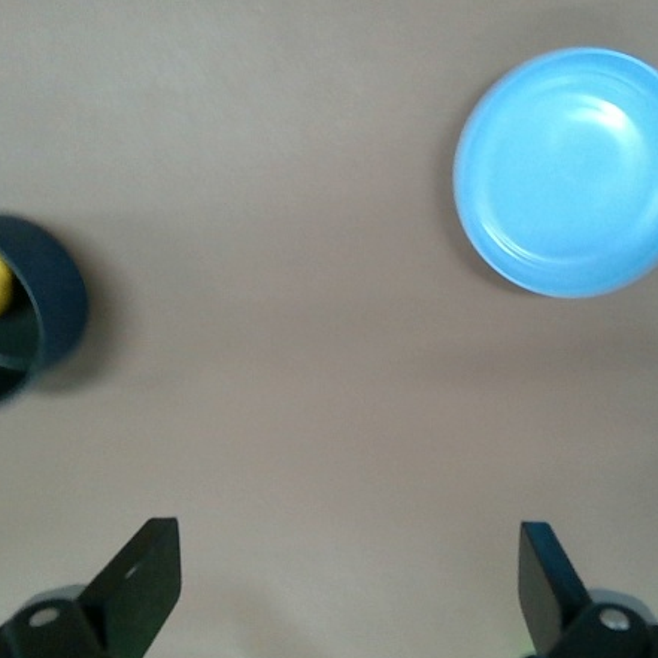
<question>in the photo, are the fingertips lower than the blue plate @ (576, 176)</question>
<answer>yes</answer>
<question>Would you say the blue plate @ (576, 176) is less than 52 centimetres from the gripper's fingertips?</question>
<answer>yes</answer>
